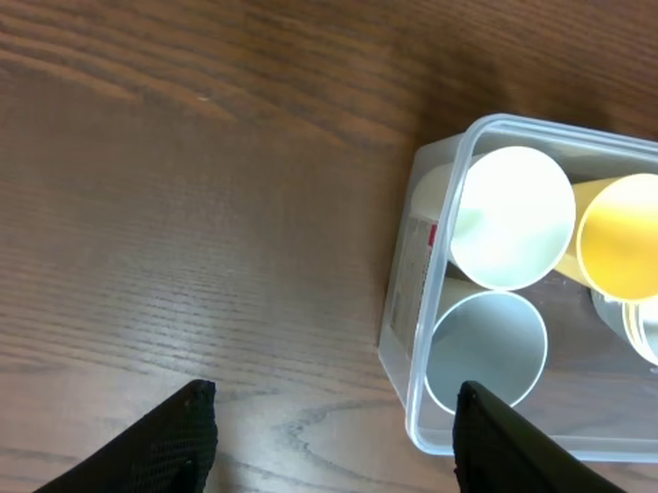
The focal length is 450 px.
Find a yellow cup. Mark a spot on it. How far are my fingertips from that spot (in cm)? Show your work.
Where the fingertips would meet: pixel (324, 404), depth ≈ 9.5 cm
Yellow cup: pixel (631, 251), depth ≈ 27.9 cm
Ahead = object depth - fingertip depth = 27.9 - 9.5 = 18.4 cm
Right of the fingertips ≈ 19.2 cm
Down from the fingertips ≈ -3.1 cm
Distance = √(ahead² + right² + down²) = √(18.4² + 19.2² + (-3.1)²) = 26.8 cm
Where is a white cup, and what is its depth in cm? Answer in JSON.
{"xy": [491, 333], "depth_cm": 29.1}
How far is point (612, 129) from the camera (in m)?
0.340
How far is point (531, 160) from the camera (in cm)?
23.6
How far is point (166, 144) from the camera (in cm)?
28.5
